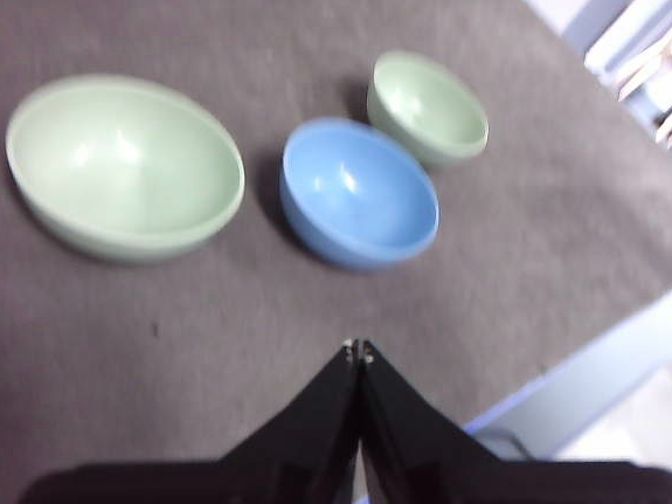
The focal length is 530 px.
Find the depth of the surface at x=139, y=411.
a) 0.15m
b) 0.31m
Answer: b
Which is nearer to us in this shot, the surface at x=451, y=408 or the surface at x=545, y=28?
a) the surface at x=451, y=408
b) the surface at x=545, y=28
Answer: a
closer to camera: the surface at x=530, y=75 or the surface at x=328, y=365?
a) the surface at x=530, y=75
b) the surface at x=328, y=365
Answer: b
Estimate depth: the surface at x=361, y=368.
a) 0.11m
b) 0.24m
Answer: a
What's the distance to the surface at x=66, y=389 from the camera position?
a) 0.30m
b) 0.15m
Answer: a
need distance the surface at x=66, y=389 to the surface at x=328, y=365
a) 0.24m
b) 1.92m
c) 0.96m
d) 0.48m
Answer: a
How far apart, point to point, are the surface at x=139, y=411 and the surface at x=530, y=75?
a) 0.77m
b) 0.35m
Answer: a
